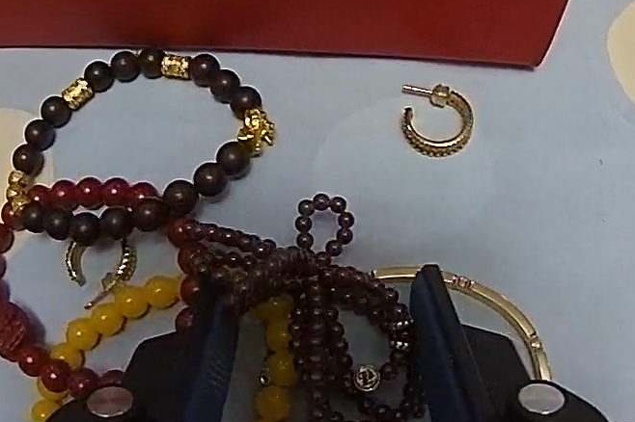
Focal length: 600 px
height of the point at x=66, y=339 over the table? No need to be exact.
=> 0 cm
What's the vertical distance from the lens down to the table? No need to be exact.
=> 13 cm
